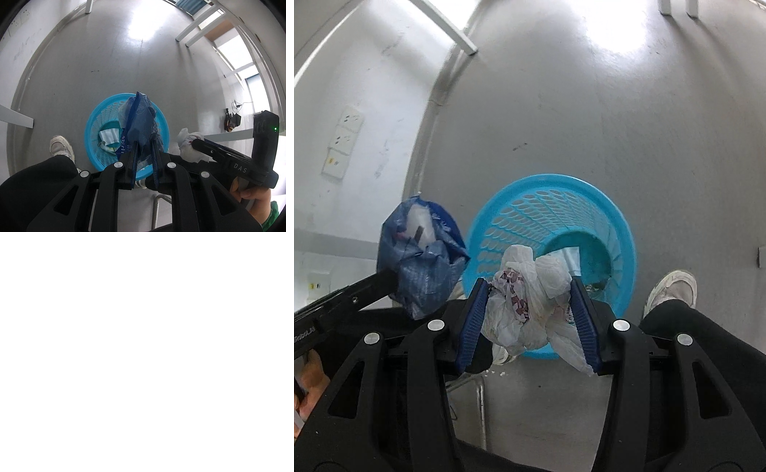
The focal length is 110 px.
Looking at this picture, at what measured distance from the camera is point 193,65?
98.0cm

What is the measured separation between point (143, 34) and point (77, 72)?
0.670m

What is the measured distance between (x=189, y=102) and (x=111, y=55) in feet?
2.194

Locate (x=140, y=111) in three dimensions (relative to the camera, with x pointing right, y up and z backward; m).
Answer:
(-0.004, 0.008, -0.125)

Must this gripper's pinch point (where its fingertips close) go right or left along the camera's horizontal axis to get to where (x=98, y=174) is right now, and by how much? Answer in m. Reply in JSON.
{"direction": "left", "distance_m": 0.036}

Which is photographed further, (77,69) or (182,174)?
(77,69)

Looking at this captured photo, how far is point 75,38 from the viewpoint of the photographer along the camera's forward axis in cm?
50.2

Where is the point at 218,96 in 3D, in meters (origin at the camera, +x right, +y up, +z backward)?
(0.905, 0.268, -1.107)

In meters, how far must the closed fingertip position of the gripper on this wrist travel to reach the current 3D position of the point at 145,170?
0.234

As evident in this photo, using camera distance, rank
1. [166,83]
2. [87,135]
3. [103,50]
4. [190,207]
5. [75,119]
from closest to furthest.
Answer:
[190,207] → [87,135] → [75,119] → [103,50] → [166,83]

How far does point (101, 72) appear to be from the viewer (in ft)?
1.836

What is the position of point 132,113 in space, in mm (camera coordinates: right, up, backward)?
(-14, 5, -128)

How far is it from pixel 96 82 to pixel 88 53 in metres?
0.232

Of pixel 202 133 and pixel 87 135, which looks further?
pixel 202 133

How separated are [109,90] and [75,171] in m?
0.436

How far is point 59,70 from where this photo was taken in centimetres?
44.4

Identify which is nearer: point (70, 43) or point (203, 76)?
point (70, 43)

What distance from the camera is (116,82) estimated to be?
0.588 m

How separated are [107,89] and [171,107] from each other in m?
0.427

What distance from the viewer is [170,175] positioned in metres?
0.072

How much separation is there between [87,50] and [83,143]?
1.871ft

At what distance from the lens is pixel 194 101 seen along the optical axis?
33.57 inches

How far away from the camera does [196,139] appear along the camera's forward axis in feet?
0.539

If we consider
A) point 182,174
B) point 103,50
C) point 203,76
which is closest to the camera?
point 182,174

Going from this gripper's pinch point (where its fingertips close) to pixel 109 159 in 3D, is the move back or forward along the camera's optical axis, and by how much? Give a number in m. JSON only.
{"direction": "forward", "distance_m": 0.290}

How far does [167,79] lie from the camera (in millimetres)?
758

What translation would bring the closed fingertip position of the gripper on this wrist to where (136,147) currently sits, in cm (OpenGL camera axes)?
(-0.8, 0.5, 2.2)
